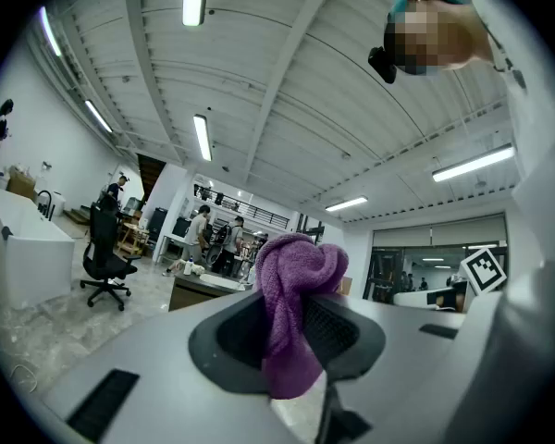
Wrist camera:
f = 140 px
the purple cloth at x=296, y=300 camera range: 0.09m.
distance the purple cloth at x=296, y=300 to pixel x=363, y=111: 1.95m.
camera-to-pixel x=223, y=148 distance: 2.62m.
